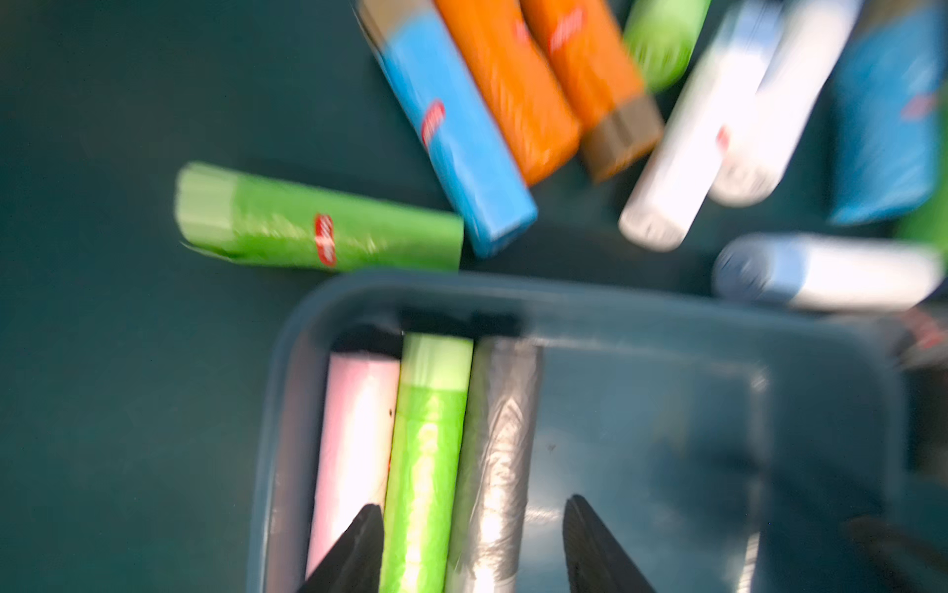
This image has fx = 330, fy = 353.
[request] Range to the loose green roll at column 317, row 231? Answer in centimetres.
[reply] From the viewpoint of this photo, the loose green roll at column 317, row 231 is 17.5 centimetres away.
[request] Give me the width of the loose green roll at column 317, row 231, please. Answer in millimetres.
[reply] The loose green roll at column 317, row 231 is roughly 40 millimetres across.
